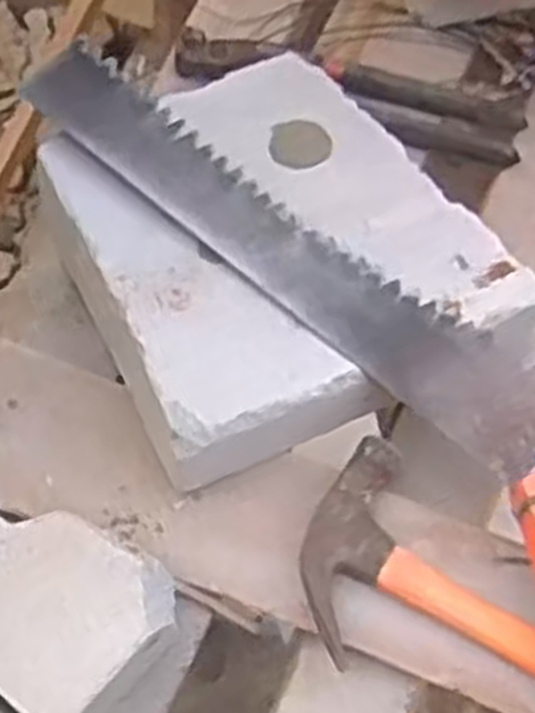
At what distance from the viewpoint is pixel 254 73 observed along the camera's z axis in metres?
0.629

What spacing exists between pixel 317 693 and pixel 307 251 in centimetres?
23.9

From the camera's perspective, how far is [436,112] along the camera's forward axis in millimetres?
708

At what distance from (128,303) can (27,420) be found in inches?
4.13

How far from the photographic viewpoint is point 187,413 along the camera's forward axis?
529mm

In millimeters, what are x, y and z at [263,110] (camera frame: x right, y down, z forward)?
(-4, -136, 619)

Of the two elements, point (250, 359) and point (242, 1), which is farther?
point (242, 1)

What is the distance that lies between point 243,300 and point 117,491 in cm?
13.0

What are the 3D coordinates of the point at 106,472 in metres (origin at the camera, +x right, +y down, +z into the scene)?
(-0.091, 0.066, 0.591)

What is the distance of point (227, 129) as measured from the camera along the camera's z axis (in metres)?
0.608

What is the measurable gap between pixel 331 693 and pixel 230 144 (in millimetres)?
307

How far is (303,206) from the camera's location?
0.595m

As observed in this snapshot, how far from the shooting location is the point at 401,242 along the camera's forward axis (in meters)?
0.586

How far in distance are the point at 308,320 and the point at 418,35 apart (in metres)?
0.269

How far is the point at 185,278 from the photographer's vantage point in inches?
22.10

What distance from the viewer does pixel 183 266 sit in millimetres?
564

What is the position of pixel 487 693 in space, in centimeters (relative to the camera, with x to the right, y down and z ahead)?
(11.8, 18.1, 55.8)

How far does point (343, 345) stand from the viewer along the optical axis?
55.2 cm
